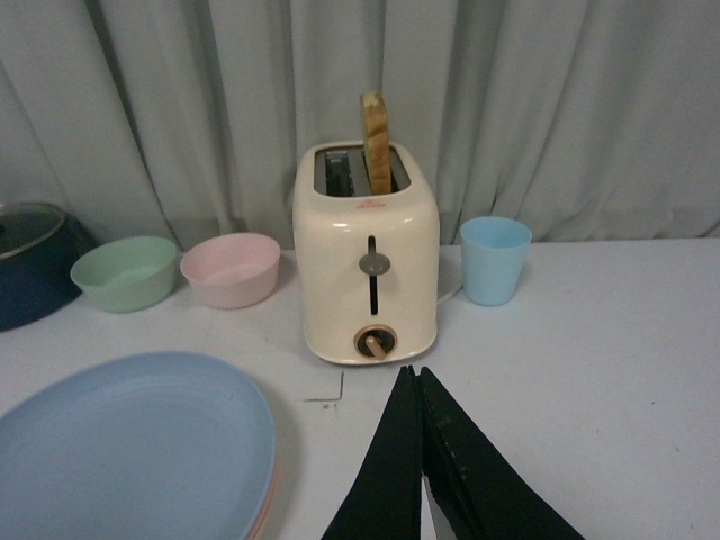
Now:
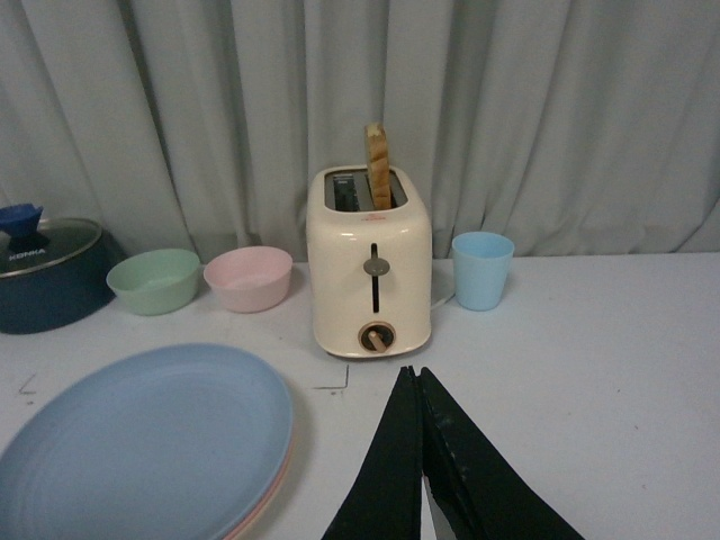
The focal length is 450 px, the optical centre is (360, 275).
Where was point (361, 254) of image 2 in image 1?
[357, 248]
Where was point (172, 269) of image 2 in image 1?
[148, 259]
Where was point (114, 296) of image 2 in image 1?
[80, 291]
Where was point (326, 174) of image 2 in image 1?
[317, 152]
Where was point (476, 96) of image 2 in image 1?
[489, 59]
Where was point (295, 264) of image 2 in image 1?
[284, 252]
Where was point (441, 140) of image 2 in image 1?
[448, 111]
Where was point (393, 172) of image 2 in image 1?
[393, 149]
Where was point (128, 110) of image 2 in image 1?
[87, 78]
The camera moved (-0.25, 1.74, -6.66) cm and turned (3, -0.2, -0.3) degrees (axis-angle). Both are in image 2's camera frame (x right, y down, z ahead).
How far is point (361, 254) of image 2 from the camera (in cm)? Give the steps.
In image 1: (357, 248)
Lens distortion: small
Corrected for the turn = (357, 248) rotated by (-3, 0.2, 0.3) degrees = (359, 272)
Shift in y = 272 - 254 = 18 px
Pixels from centre = 272 - 275 = -3 px
Depth = (focal length * move down - pixels from centre * move ahead) / shift = (450 * 1.74 - (-3) * (-6.66)) / 18 = (783 - 19.98) / 18 = 763.02 / 18 = 42.4 cm
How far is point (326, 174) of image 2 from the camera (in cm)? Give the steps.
In image 1: (317, 152)
Lens distortion: small
Corrected for the turn = (317, 152) rotated by (-3, 0.2, 0.3) degrees = (320, 177)
Shift in x = 320 - 326 = -6 px, too small to triangulate
Estimated depth: about 57.8 cm
